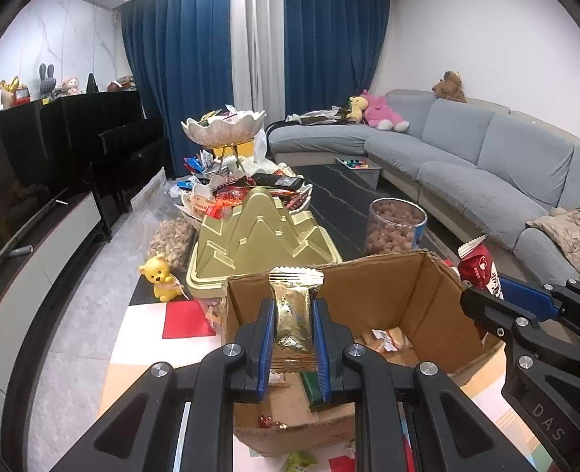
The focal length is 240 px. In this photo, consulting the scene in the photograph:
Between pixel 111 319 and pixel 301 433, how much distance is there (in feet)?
3.631

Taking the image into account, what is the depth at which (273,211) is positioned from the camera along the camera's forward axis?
0.950 ft

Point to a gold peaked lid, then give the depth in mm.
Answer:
(263,229), 283 mm

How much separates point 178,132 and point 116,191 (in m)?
0.951

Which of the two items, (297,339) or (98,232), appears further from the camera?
(98,232)

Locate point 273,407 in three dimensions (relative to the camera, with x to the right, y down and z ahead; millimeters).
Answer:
(-21, 201, 230)

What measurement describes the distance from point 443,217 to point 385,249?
37.67 inches

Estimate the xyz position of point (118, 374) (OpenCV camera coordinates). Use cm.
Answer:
(-26.8, 21.1, 25.2)

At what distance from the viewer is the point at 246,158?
0.822 metres

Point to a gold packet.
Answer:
[294,314]

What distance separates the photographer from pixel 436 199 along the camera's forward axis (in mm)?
1081

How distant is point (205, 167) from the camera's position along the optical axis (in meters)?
0.809

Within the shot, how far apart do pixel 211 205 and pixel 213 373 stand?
447 mm

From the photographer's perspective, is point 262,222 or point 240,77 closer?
point 262,222

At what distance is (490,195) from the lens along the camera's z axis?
731mm

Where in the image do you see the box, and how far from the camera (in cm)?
(425, 286), 25.7 cm

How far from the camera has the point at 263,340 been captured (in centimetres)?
8.6

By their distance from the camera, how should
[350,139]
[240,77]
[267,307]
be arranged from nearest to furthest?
[267,307] → [350,139] → [240,77]

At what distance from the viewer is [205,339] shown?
0.326 m

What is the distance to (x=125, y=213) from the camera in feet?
5.649
